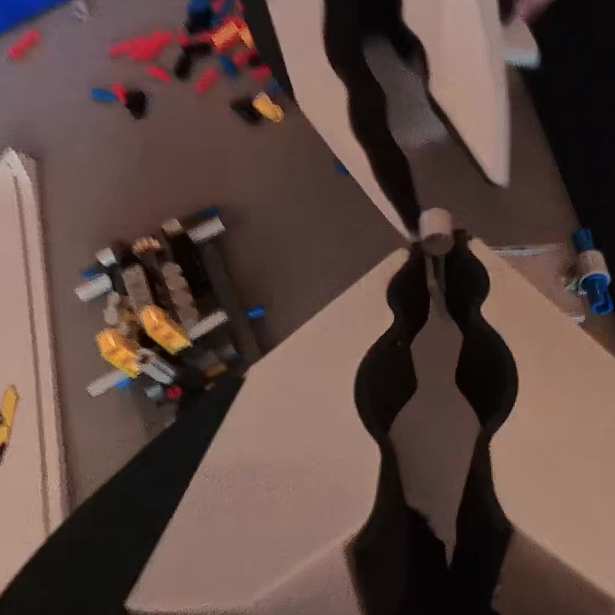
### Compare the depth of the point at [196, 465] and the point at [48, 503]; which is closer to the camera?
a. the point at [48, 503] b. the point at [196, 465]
b

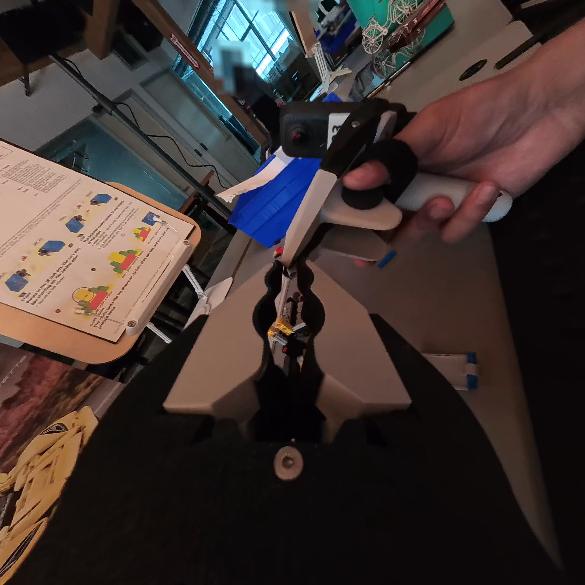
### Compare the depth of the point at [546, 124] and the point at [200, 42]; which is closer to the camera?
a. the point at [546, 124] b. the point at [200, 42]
a

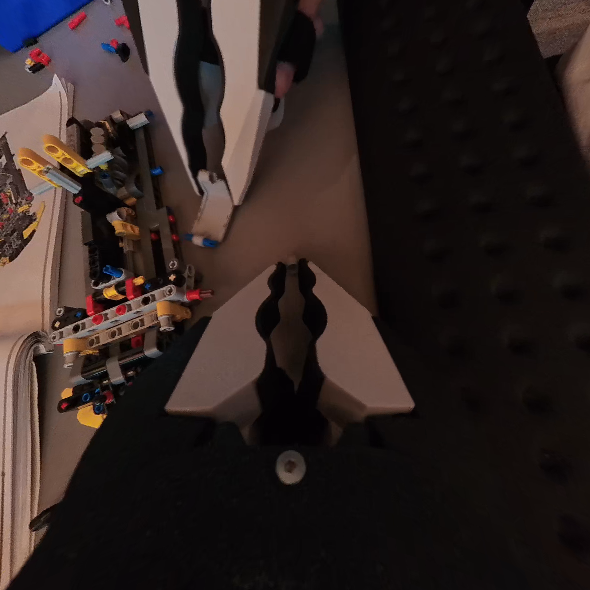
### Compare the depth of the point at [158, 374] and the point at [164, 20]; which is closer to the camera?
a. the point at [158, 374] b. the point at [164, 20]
a

